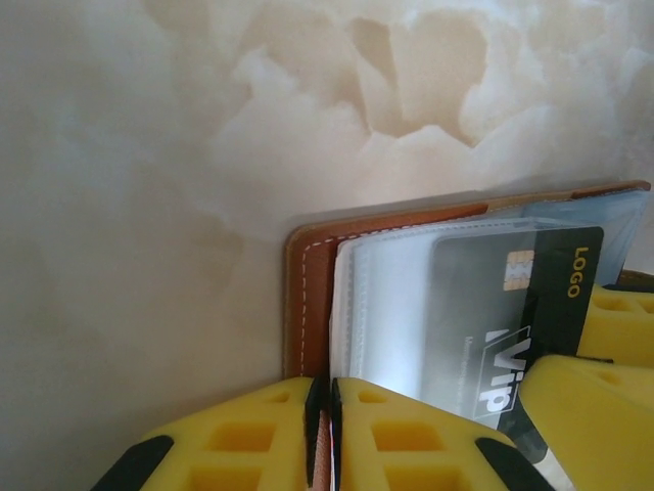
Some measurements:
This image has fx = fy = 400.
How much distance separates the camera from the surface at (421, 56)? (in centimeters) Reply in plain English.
The surface at (421, 56) is at a depth of 8.4 cm.

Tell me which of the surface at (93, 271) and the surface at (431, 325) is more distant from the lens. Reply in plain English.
Between the surface at (93, 271) and the surface at (431, 325), the more distant from the lens is the surface at (431, 325).

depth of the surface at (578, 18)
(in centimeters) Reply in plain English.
The surface at (578, 18) sits 10.9 cm from the camera.

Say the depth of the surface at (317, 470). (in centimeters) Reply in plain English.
The depth at the surface at (317, 470) is 9.5 cm.

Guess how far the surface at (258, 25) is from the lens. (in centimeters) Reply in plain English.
The picture puts the surface at (258, 25) at a depth of 6.4 cm.

